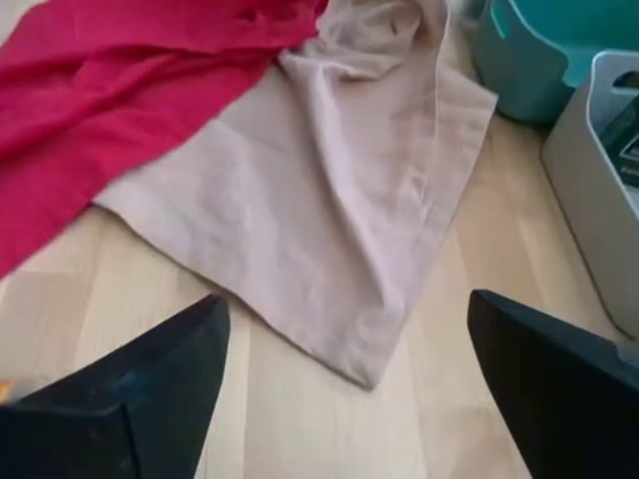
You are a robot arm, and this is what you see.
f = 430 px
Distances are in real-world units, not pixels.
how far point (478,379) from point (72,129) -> 31.4 centimetres
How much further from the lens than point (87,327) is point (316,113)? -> 8.6 centimetres
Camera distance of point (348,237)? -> 28.8 centimetres
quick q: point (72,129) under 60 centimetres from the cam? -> Yes
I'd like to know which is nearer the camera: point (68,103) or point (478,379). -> Point (478,379)
